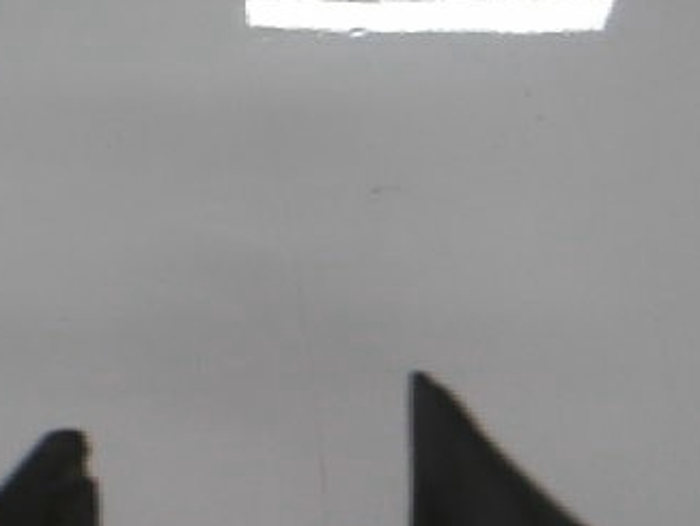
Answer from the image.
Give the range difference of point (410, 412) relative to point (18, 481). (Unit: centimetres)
roughly 26.2 cm
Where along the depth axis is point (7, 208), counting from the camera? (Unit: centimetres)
roughly 34.4 cm
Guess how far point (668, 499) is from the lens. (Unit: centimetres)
roughly 36.6 cm
